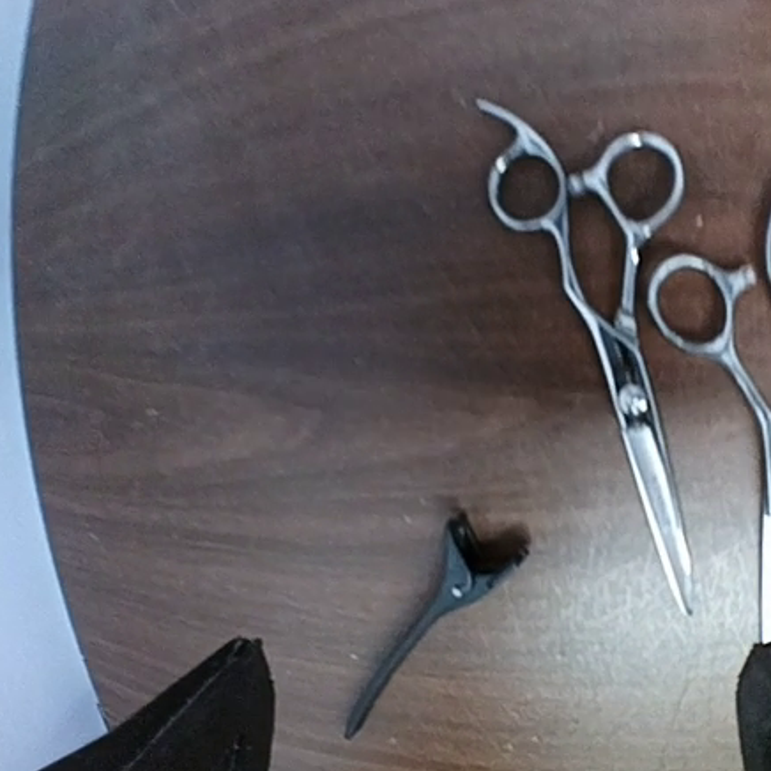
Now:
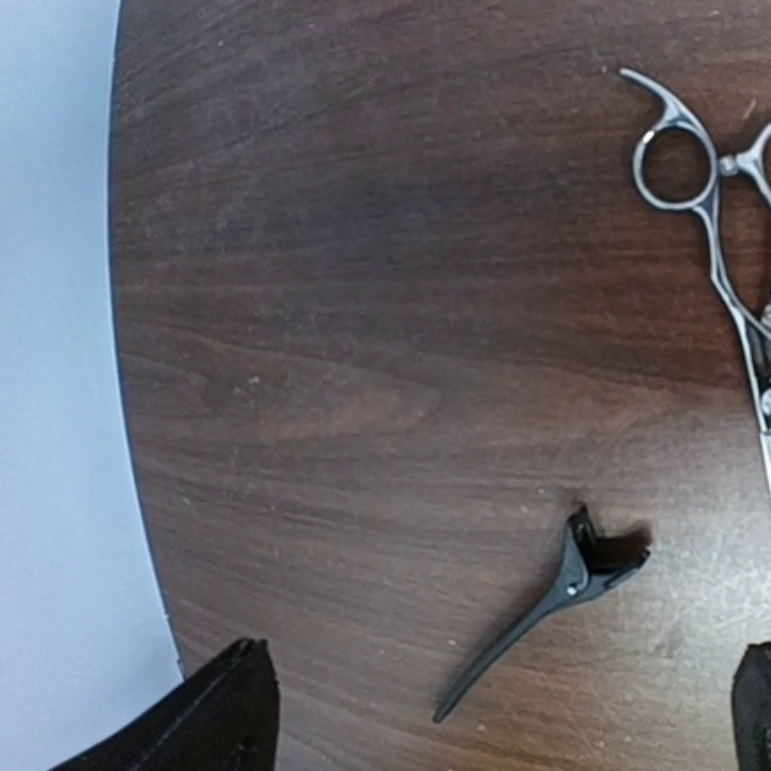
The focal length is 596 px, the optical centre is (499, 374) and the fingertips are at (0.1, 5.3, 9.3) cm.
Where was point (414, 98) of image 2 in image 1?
[292, 137]
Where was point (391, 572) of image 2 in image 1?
[290, 591]
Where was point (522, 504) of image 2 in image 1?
[406, 515]
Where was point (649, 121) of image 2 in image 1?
[503, 148]
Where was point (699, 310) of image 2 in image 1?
[556, 320]
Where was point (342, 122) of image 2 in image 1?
[227, 162]
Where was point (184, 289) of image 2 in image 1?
[84, 327]
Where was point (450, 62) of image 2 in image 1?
[324, 103]
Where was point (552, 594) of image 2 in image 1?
[440, 599]
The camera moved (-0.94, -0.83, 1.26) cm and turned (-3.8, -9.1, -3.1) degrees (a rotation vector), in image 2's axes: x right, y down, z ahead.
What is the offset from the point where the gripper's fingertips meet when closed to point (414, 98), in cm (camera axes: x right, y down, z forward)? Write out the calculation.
In image 1: (292, 137)
Lens distortion: too large to triangulate
Estimated depth: about 17.5 cm
Right of the camera: about -2.7 cm
Down from the camera: about -8.8 cm
Offset = (right, down, depth) - fingertips = (-2.7, -8.8, 17.5) - (0.1, 5.3, 9.3) = (-2.8, -14.1, 8.2) cm
Between the fingers? no
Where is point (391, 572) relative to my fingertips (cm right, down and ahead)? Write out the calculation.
In image 1: (290, 591)
Lens distortion: too large to triangulate
Estimated depth: about 20.7 cm
Right of the camera: about -3.9 cm
Down from the camera: about 7.2 cm
Offset = (right, down, depth) - fingertips = (-3.9, 7.2, 20.7) - (0.1, 5.3, 9.3) = (-4.0, 1.9, 11.4) cm
Between the fingers? no
